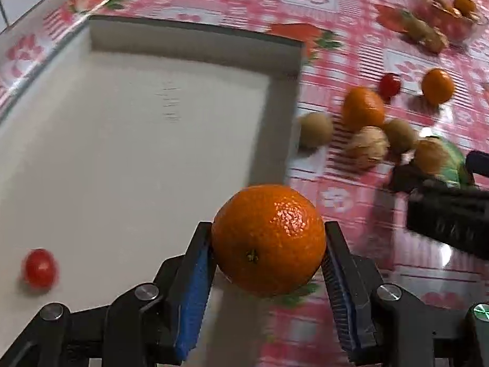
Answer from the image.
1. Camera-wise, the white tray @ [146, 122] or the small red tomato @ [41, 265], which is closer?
The small red tomato.
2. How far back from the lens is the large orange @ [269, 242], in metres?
Roughly 0.095 metres.
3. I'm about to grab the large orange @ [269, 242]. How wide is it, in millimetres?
Roughly 37 millimetres.
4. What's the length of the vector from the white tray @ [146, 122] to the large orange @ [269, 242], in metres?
Roughly 0.169 metres.
